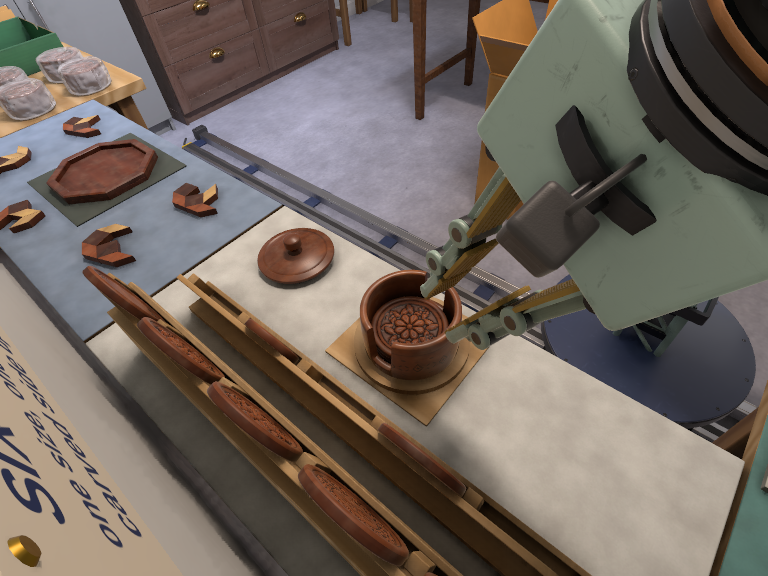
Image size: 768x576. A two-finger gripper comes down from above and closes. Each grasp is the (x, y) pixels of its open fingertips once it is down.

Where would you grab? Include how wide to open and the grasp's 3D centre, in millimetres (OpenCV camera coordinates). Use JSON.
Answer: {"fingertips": [[171, 211], [223, 191]], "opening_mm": 90, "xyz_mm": [-312, -146, 732]}

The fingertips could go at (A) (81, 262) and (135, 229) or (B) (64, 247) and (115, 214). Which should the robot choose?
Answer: A

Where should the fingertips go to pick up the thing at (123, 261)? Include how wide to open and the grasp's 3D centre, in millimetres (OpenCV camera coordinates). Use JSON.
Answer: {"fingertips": [[77, 260], [127, 243]], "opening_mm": 74, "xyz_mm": [-427, -55, 663]}

